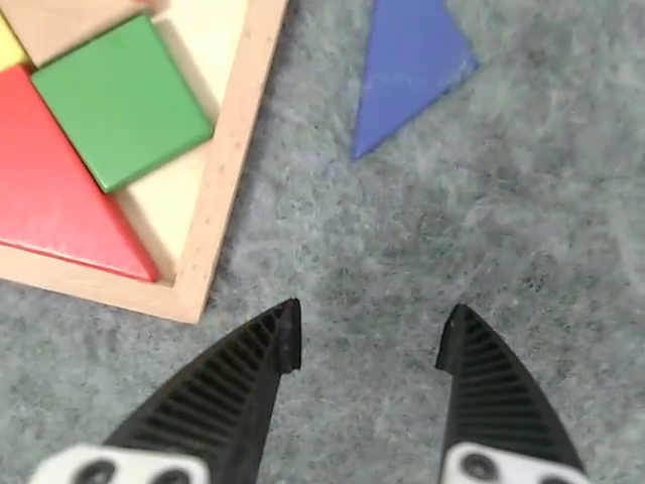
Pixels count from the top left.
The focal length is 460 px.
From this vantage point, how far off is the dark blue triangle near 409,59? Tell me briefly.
Measured from the camera, the dark blue triangle near 409,59 is 14.2 centimetres away.
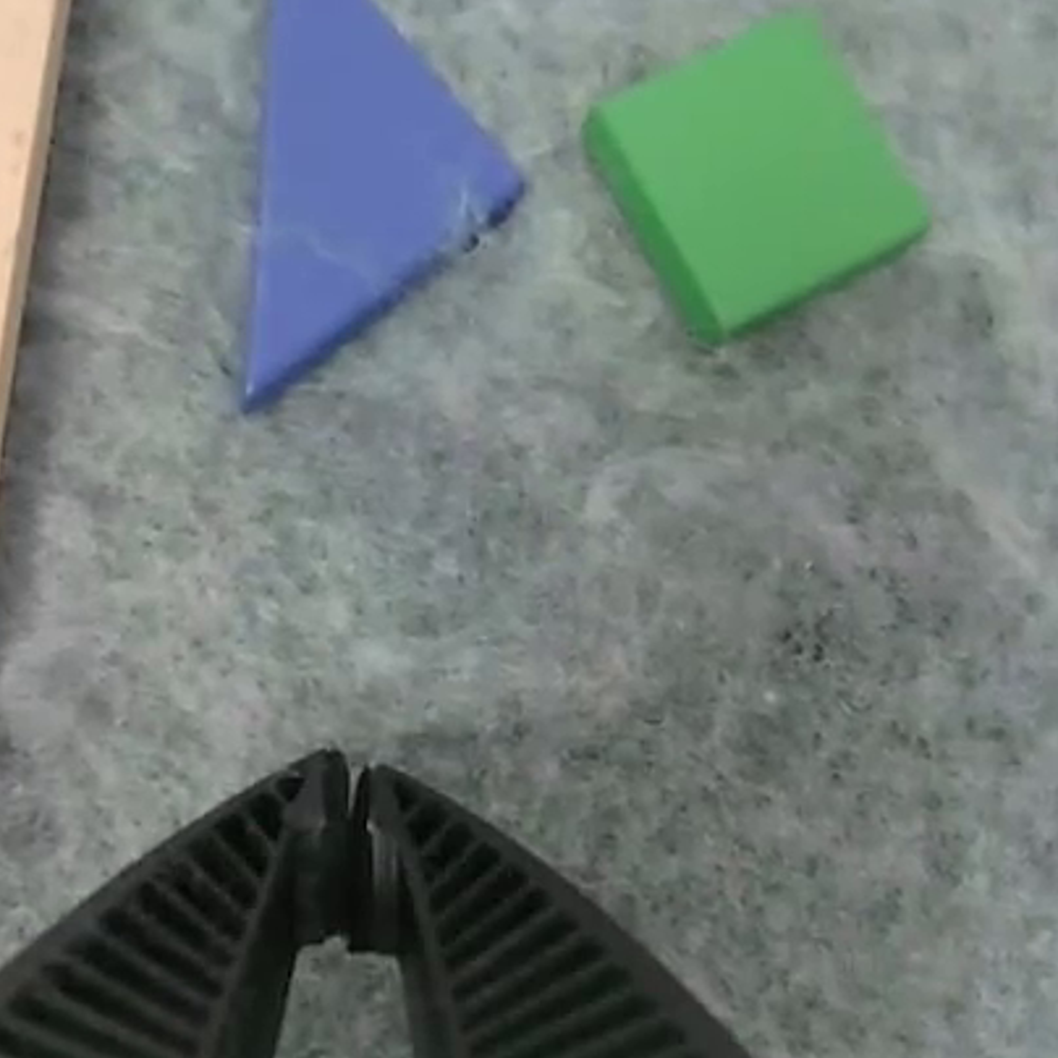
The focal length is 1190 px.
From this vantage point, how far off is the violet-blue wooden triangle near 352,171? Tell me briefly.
Measured from the camera, the violet-blue wooden triangle near 352,171 is 15.6 centimetres away.
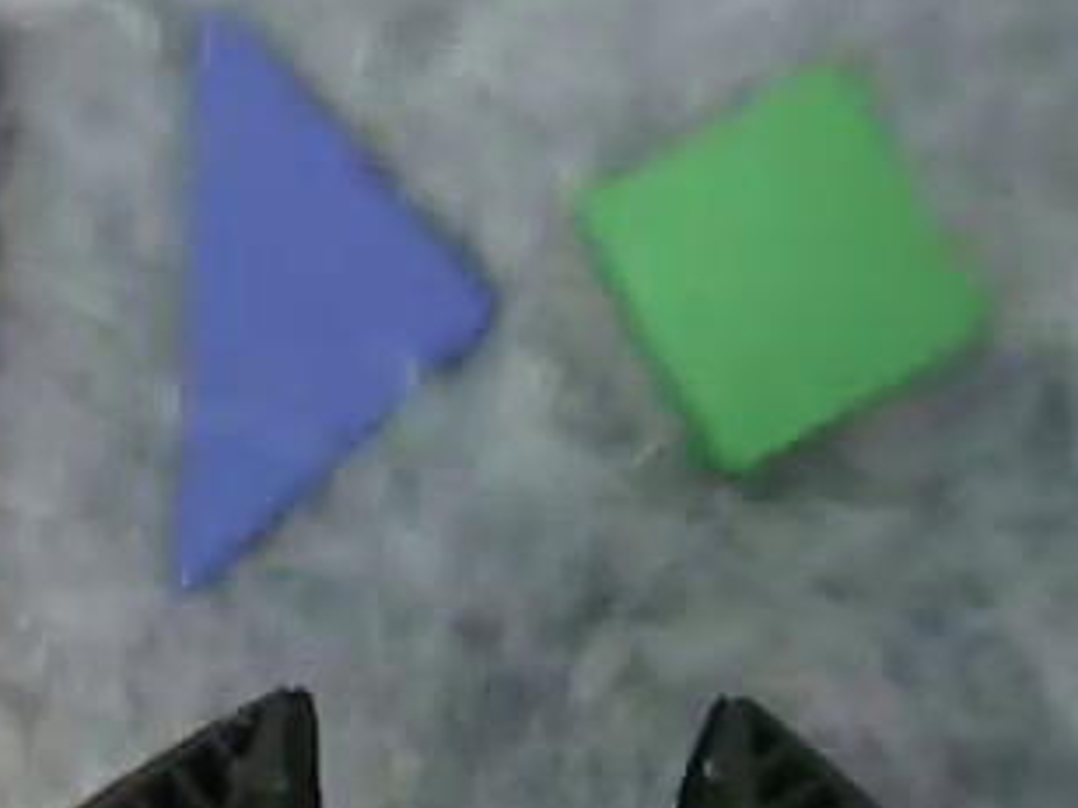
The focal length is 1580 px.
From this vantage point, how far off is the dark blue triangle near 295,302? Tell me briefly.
Measured from the camera, the dark blue triangle near 295,302 is 17.7 centimetres away.
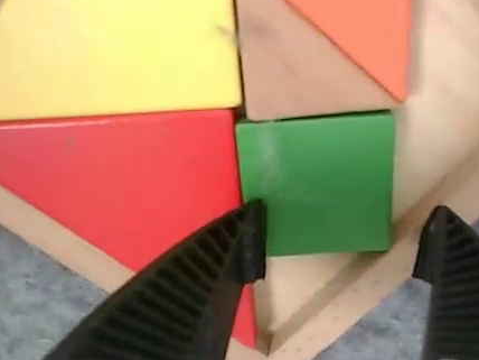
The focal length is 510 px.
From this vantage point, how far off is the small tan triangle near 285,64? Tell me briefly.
Measured from the camera, the small tan triangle near 285,64 is 11.4 centimetres away.
